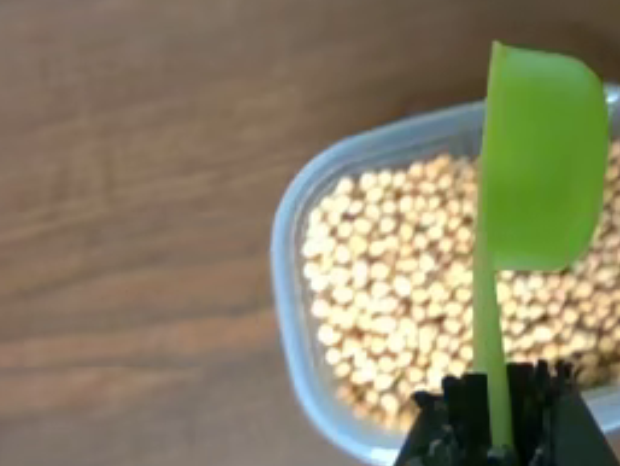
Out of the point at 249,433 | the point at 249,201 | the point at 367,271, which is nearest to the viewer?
the point at 367,271

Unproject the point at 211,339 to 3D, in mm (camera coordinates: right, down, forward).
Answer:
(-40, 45, 357)

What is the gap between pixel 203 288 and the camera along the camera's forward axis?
1.190 ft

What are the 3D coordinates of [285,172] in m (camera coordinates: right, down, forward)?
(-0.009, -0.028, 0.367)

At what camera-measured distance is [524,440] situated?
82 millimetres

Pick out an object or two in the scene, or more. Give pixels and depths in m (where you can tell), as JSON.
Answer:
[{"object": "beans", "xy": [392, 293], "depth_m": 0.283}, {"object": "green scoop", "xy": [544, 153]}]

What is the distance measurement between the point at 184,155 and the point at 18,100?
0.086m

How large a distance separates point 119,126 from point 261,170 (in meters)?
0.071

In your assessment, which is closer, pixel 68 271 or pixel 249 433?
pixel 249 433

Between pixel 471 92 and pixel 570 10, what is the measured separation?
0.065m

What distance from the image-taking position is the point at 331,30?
0.378 m

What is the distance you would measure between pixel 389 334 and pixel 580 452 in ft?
0.687

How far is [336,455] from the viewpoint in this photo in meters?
0.336

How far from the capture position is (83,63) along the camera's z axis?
15.71 inches

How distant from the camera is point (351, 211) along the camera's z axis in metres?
0.291

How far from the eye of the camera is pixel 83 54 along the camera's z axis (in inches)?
15.75

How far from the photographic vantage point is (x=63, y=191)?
386 mm
